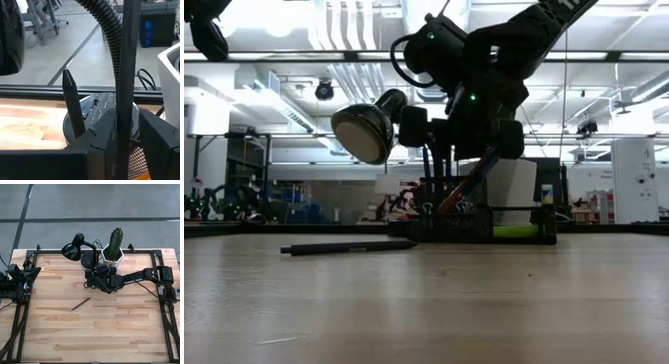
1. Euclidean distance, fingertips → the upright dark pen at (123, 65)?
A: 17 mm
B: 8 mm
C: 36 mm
C
